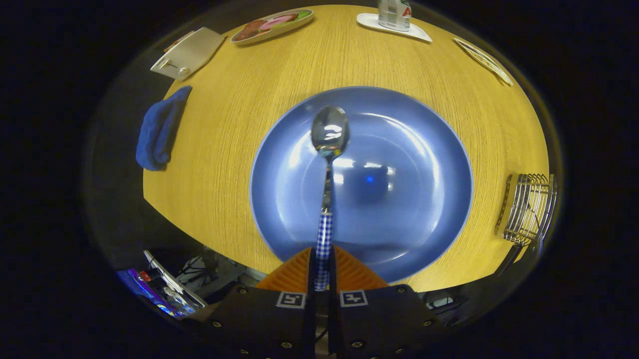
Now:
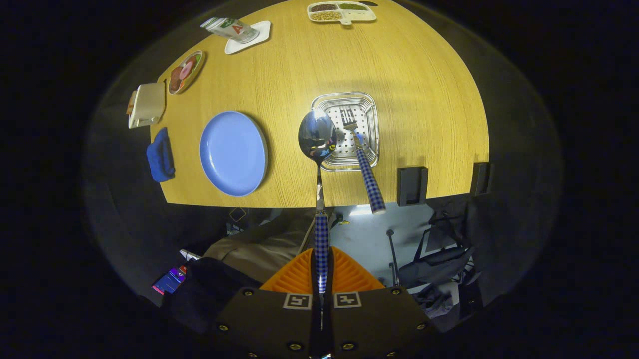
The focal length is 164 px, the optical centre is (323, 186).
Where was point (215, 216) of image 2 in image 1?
hidden
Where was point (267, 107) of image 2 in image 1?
hidden
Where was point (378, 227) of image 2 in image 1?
hidden
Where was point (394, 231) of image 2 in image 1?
hidden
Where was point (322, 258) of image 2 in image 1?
on the gripper
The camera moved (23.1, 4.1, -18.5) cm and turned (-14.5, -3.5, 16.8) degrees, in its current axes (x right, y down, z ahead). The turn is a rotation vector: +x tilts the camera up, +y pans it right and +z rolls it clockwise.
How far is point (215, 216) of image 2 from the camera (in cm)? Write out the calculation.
Match in image 1: hidden, so can't triangulate
Estimated depth ~ 116.6 cm
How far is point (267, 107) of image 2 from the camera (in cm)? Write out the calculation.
Match in image 1: hidden, so can't triangulate
Estimated depth ~ 27.8 cm
